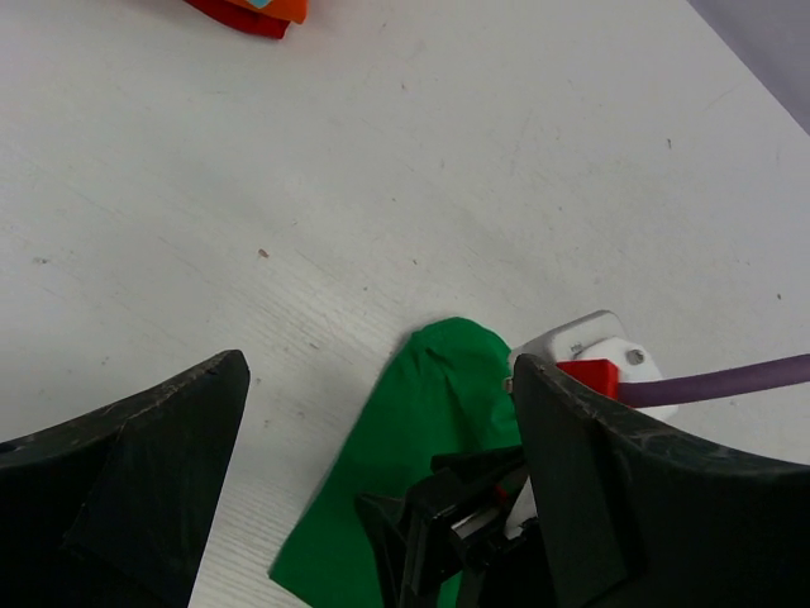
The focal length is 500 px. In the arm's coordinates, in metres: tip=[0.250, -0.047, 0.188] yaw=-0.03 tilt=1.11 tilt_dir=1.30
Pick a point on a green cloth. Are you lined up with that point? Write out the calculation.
Green cloth: at (439, 399)
Going straight down, the gripper lands at: (267, 381)
Gap right in the image ≈ 0.117 m
Gap up in the image ≈ -0.011 m
Image right, in the arm's axes = (cos(yaw), sin(yaw)) = (cos(-0.03), sin(-0.03)) = (1.000, -0.030)
Image up, in the arm's axes = (-sin(yaw), cos(yaw)) = (0.030, 1.000)
Move = gap right · image right + gap up · image up = 0.117 · (1.000, -0.030) + (-0.011) · (0.030, 1.000) = (0.117, -0.015) m
Target = tip + move = (0.250, -0.047) + (0.117, -0.015) = (0.367, -0.062) m
Distance to move = √(0.117² + (-0.015)²) = 0.118 m
Lined up (within 0.02 m)? 0.118 ≥ 0.02, so no
